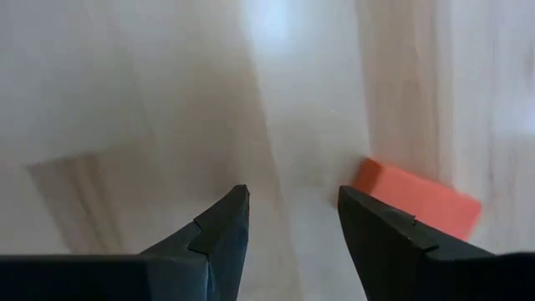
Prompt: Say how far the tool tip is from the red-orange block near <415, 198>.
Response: approx 2.2 inches

